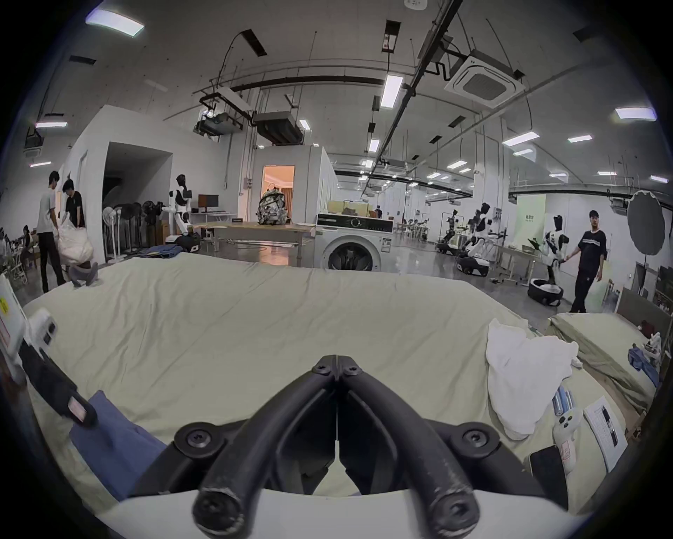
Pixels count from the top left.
In this image, which is closer: point <218, 218> or point <460, 366>?
=> point <460, 366>
In this image, which is closer: point <474, 329> or point <339, 152>?
=> point <474, 329>
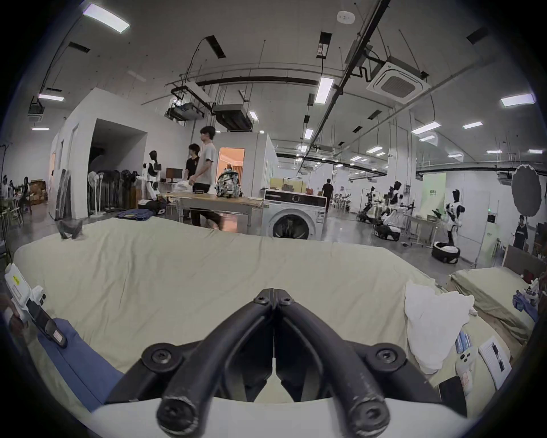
In this image, which is closer: point <214, 123> or point <164, 212>?
=> point <164, 212>
In this image, which is closer: point <238, 294> or point <364, 180>?
=> point <238, 294>
